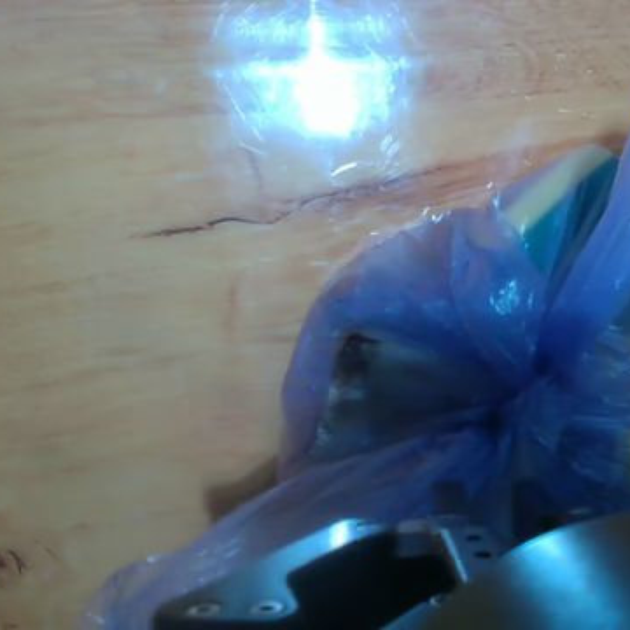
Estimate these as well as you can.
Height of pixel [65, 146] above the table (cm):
0.0
